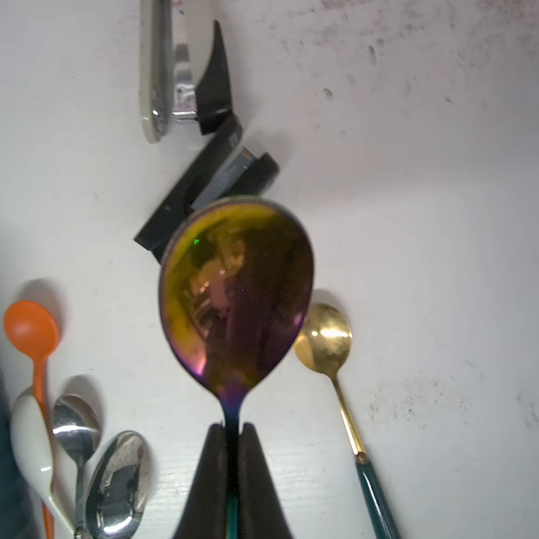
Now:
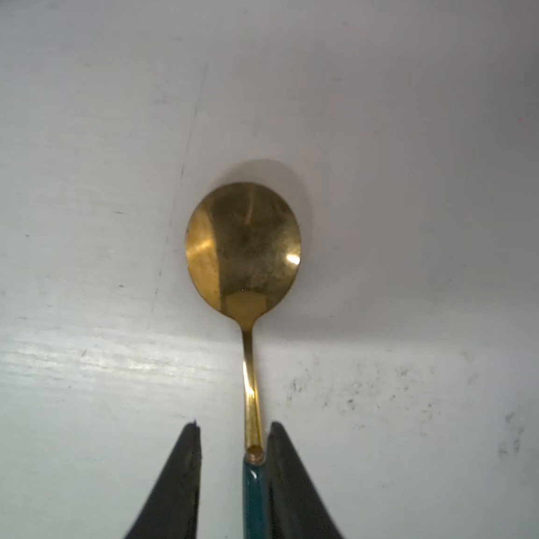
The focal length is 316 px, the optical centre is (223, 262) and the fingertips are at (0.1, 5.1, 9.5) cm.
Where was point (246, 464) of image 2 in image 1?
[358, 465]
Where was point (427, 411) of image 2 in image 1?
[462, 406]
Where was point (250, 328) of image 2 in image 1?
[335, 377]
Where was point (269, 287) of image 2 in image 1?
[339, 352]
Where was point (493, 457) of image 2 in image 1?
[523, 430]
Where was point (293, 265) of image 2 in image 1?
[348, 337]
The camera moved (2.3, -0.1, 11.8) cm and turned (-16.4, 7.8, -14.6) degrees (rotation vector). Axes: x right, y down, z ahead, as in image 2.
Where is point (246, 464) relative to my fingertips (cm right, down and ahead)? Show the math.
Same point in image 1: (358, 465)
Lens distortion: small
Without the rotation = (358, 465) rotated by (16.4, -7.8, 14.6) degrees = (261, 368)
Disparity in y = 368 - 464 = -96 px
Pixels from centre = 368 - 262 = 106 px
Depth = (focal length * move down - pixels from centre * move ahead) / disparity = (316 * (-0.1) - 106 * 11.8) / (-96) = (-31.6 - 1250.8) / (-96) = -1282.4 / (-96) = 13.4 cm
Right of the camera ~ 1.0 cm
Down from the camera ~ 8.1 cm
Offset = (right, down, depth) - fingertips = (1.0, 8.1, 13.4) - (0.1, 5.1, 9.5) = (0.9, 3.0, 3.9) cm
Between the fingers? no
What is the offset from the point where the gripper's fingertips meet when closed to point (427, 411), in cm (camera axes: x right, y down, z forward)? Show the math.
Same point in image 1: (462, 406)
Lens distortion: small, but non-square pixels can throw off triangulation
Depth by eye ~ 13.3 cm
Right of the camera ~ 8.6 cm
Down from the camera ~ 5.9 cm
Offset = (right, down, depth) - fingertips = (8.6, 5.9, 13.3) - (0.1, 5.1, 9.5) = (8.5, 0.8, 3.8) cm
Between the fingers? no
